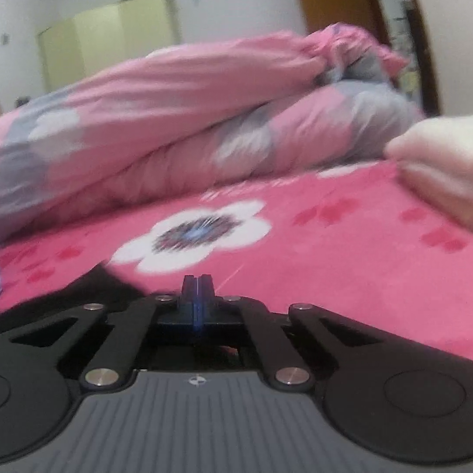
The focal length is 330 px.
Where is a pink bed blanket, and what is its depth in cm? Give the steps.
Location: (187, 119)
Opposite edges: (156, 55), (188, 192)
Size in pixels = √((188 − 156)² + (192 − 55)²) = 141 px
Physical size ≈ 31.0 cm
Depth = focal length × physical size ÷ size in pixels = 330 × 31.0 ÷ 141 = 72.6 cm
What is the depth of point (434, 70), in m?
1.499
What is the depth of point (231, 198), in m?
0.642
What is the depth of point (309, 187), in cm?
60.4
